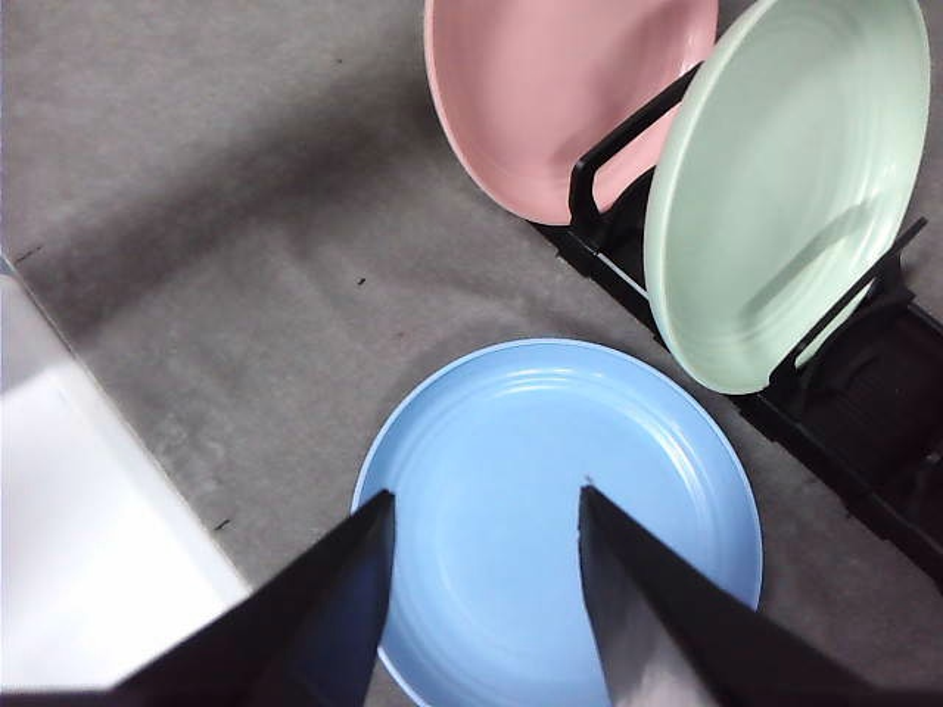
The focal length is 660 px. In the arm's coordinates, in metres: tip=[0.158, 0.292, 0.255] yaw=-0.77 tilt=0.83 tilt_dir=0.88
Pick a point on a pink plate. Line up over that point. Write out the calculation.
Pink plate: at (532, 77)
Where the gripper would land: (520, 616)
Offset right in the image ≈ 0.014 m
Offset up in the image ≈ 0.278 m
Image right, in the arm's axes = (cos(yaw), sin(yaw)) = (cos(-0.77), sin(-0.77)) = (0.718, -0.696)
Image up, in the arm's axes = (-sin(yaw), cos(yaw)) = (0.696, 0.718)
Move = offset right · image right + offset up · image up = 0.014 · (0.718, -0.696) + 0.278 · (0.696, 0.718) = (0.204, 0.190) m
New position = tip + move = (0.158, 0.292) + (0.204, 0.190) = (0.362, 0.482) m
Distance to move = √(0.204² + 0.190²) = 0.279 m
Lined up before the move (within 0.02 m)? 0.279 ≥ 0.02, so no
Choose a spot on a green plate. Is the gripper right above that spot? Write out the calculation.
Green plate: at (787, 170)
Where the gripper would land: (520, 616)
Offset right in the image ≈ 0.140 m
Offset up in the image ≈ 0.202 m
Image right, in the arm's axes = (cos(yaw), sin(yaw)) = (cos(-0.77), sin(-0.77)) = (0.718, -0.696)
Image up, in the arm's axes = (-sin(yaw), cos(yaw)) = (0.696, 0.718)
Move = offset right · image right + offset up · image up = 0.140 · (0.718, -0.696) + 0.202 · (0.696, 0.718) = (0.241, 0.048) m
New position = tip + move = (0.158, 0.292) + (0.241, 0.048) = (0.399, 0.340) m
Distance to move = √(0.241² + 0.048²) = 0.246 m
Lined up (within 0.02 m)? 0.246 ≥ 0.02, so no
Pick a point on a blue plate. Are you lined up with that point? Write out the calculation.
Blue plate: at (489, 449)
Where the gripper would land: (520, 616)
Offset right in the image ≈ -0.015 m
Offset up in the image ≈ 0.083 m
Image right, in the arm's axes = (cos(yaw), sin(yaw)) = (cos(-0.77), sin(-0.77)) = (0.718, -0.696)
Image up, in the arm's axes = (-sin(yaw), cos(yaw)) = (0.696, 0.718)
Move = offset right · image right + offset up · image up = -0.015 · (0.718, -0.696) + 0.083 · (0.696, 0.718) = (0.047, 0.070) m
New position = tip + move = (0.158, 0.292) + (0.047, 0.070) = (0.205, 0.362) m
Distance to move = √(0.047² + 0.070²) = 0.084 m
Lined up (within 0.02 m)? 0.084 ≥ 0.02, so no
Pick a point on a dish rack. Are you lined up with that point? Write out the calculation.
Dish rack: at (856, 413)
Where the gripper would land: (520, 616)
Offset right in the image ≈ 0.183 m
Offset up in the image ≈ 0.103 m
Image right, in the arm's axes = (cos(yaw), sin(yaw)) = (cos(-0.77), sin(-0.77)) = (0.718, -0.696)
Image up, in the arm's axes = (-sin(yaw), cos(yaw)) = (0.696, 0.718)
Move = offset right · image right + offset up · image up = 0.183 · (0.718, -0.696) + 0.103 · (0.696, 0.718) = (0.203, -0.053) m
New position = tip + move = (0.158, 0.292) + (0.203, -0.053) = (0.361, 0.239) m
Distance to move = √(0.203² + (-0.053)²) = 0.210 m
Lined up (within 0.02 m)? 0.210 ≥ 0.02, so no
